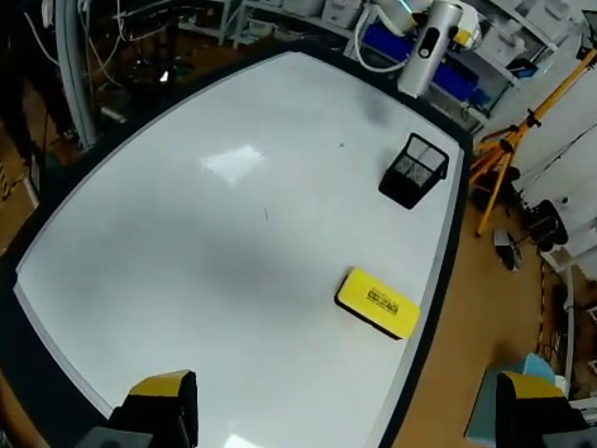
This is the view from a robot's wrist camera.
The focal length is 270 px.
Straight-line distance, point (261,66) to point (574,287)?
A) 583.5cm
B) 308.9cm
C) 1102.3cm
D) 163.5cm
B
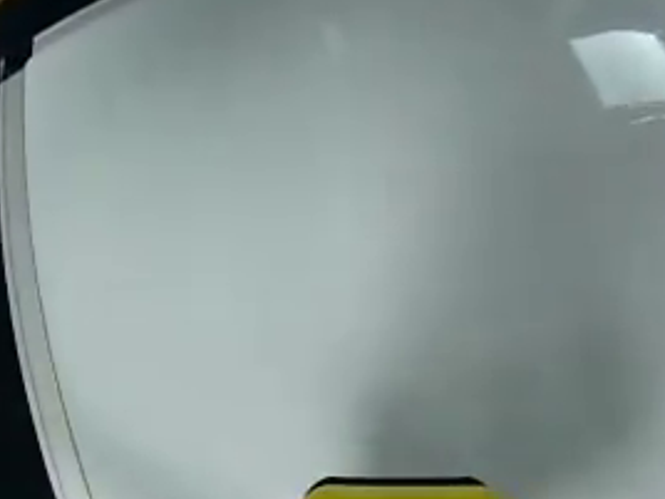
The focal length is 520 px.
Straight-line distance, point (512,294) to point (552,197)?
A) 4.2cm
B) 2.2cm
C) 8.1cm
A
